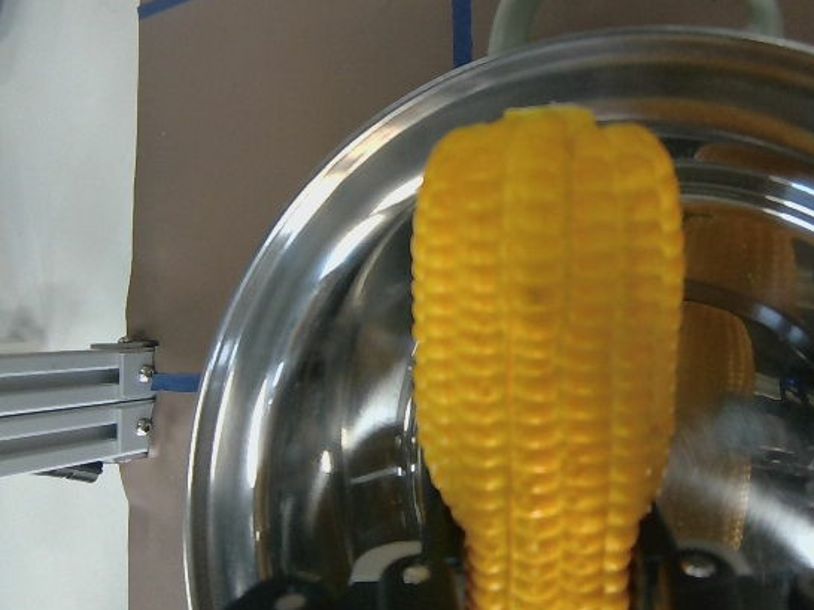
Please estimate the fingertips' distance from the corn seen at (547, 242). 8.2cm
